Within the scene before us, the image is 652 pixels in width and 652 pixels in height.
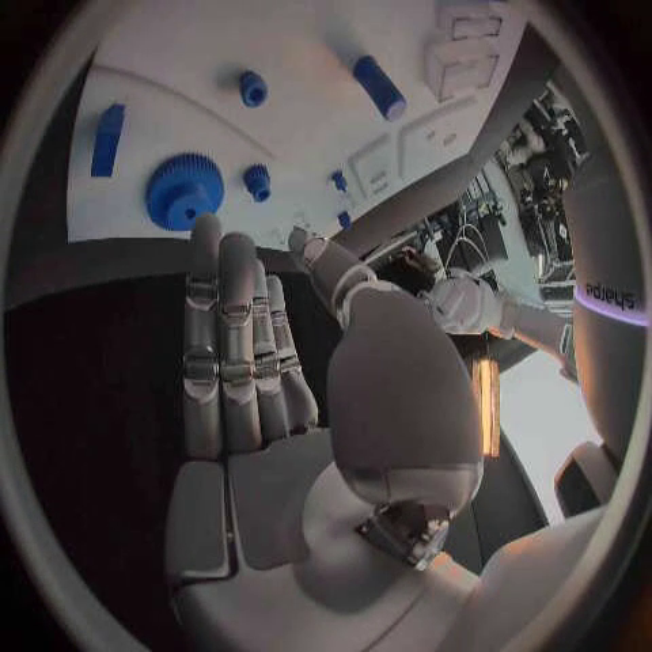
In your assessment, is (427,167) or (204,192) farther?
(427,167)

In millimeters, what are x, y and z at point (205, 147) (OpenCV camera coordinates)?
(-77, -96, 86)

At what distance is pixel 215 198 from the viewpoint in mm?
116

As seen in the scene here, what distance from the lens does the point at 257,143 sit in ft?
0.351

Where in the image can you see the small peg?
[254, 88]

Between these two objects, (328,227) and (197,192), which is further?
(328,227)

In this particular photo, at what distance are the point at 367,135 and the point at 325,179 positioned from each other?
6.5 centimetres

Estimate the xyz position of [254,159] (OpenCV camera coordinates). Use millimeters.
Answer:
(-54, -108, 120)

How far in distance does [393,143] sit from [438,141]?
3.14 inches

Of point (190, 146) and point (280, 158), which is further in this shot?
point (280, 158)

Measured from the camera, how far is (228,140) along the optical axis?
0.303 ft

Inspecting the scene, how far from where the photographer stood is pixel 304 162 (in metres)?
0.151

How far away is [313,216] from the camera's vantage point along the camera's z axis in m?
0.259

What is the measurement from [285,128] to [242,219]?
0.326ft

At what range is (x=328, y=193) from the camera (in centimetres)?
21.9

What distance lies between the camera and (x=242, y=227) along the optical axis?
0.194m

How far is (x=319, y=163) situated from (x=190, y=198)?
12.7cm

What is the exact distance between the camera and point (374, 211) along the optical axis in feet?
1.131
